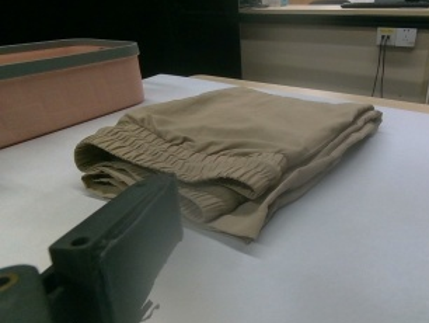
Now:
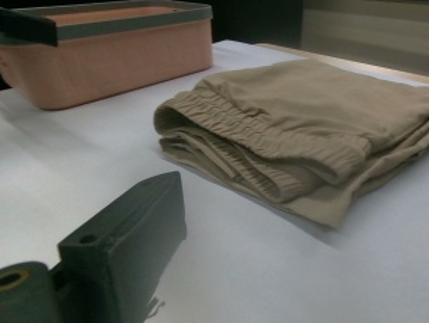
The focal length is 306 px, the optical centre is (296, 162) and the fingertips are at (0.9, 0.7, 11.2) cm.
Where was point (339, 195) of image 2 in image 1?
[258, 209]
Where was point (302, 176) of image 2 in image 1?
[223, 195]
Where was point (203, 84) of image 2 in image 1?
[126, 119]
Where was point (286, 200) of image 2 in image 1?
[209, 219]
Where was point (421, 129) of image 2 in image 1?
[334, 141]
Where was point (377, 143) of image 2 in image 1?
[292, 157]
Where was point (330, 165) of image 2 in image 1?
[245, 181]
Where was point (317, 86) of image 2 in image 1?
[243, 111]
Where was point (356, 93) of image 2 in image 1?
[280, 114]
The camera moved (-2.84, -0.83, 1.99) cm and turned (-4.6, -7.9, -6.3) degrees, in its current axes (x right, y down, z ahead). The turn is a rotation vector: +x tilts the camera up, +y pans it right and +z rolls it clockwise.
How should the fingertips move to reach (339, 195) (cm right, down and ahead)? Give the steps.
Same point in image 1: (258, 209)
Lens distortion: small
With the camera's turn undone = (258, 209) rotated by (4.6, 7.9, 6.3) degrees = (297, 182)
Parallax in x = 297 − 339 = -42 px
Pixels from centre = 297 − 296 = 1 px
Depth = (focal length × move right − pixels from centre × move ahead) ÷ parallax = (306 × (-2.84) − 1 × 1.99) ÷ (-42) = (-869.04 − 1.99) ÷ (-42) = -871.03 ÷ (-42) = 20.7 cm
Right of the camera = (x − centre x) × depth ÷ focal length = (339 − 296) × 20.7 ÷ 306 = 2.9 cm
Down from the camera = (y − centre y) × depth ÷ focal length = (195 − 162) × 20.7 ÷ 306 = 2.2 cm
From the fingertips = (right, down, depth) − fingertips = (2.9, 2.2, 20.7) − (0.9, 0.7, 11.2) = (2.0, 1.5, 9.5) cm
If I closed now, would that point be between the fingertips? no
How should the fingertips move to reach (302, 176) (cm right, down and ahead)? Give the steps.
Same point in image 1: (223, 195)
Lens distortion: small
With the camera's turn undone = (223, 195) rotated by (4.6, 7.9, 6.3) degrees = (265, 164)
Parallax in x = 265 − 302 = -37 px
Pixels from centre = 265 − 296 = -31 px
Depth = (focal length × move right − pixels from centre × move ahead) ÷ parallax = (306 × (-2.84) − (-31) × 1.99) ÷ (-37) = (-869.04 − (-61.69)) ÷ (-37) = -807.35 ÷ (-37) = 21.8 cm
Right of the camera = (x − centre x) × depth ÷ focal length = (302 − 296) × 21.8 ÷ 306 = 0.4 cm
Down from the camera = (y − centre y) × depth ÷ focal length = (176 − 162) × 21.8 ÷ 306 = 1.0 cm
From the fingertips = (right, down, depth) − fingertips = (0.4, 1.0, 21.8) − (0.9, 0.7, 11.2) = (-0.5, 0.3, 10.6) cm
If I closed now, would that point be between the fingertips? no
